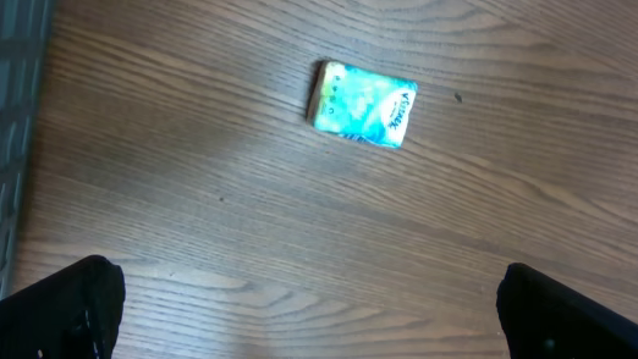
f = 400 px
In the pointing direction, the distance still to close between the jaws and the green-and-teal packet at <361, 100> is 210mm.
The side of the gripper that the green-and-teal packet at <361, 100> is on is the right.
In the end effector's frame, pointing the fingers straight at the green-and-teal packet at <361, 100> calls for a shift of 40mm to the right and 32mm down.
